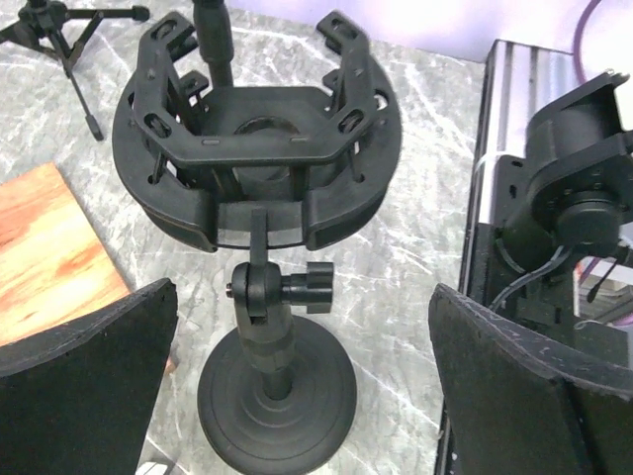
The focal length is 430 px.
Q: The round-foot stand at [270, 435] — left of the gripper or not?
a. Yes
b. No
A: a.
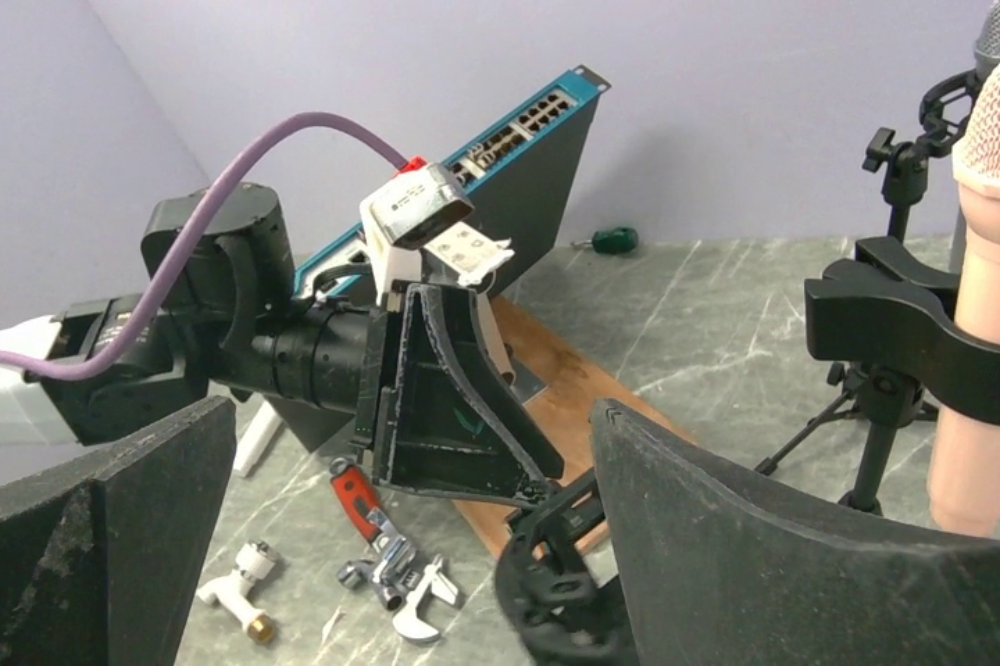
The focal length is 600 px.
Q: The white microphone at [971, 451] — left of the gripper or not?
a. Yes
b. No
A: b.
